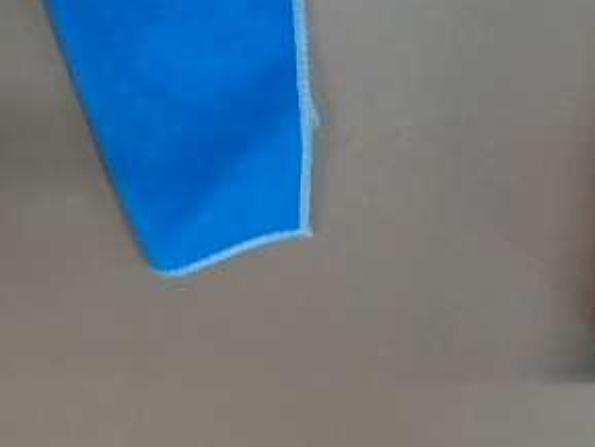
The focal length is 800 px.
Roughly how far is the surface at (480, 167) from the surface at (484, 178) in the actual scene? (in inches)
I'd say 0.3 inches.
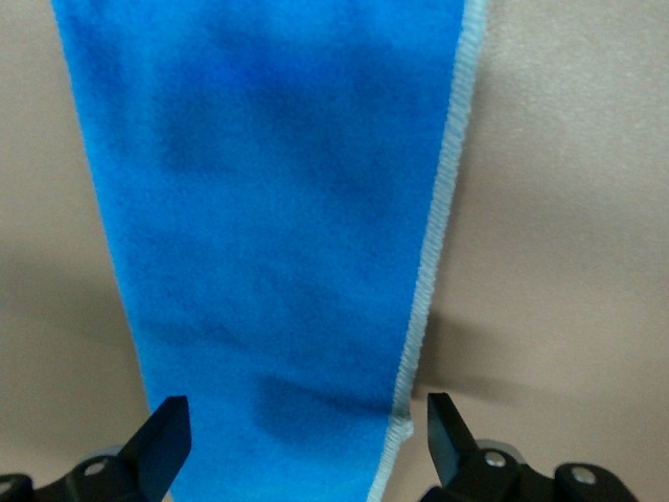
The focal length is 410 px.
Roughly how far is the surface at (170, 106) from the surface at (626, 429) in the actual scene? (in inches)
I'd say 8.0 inches.
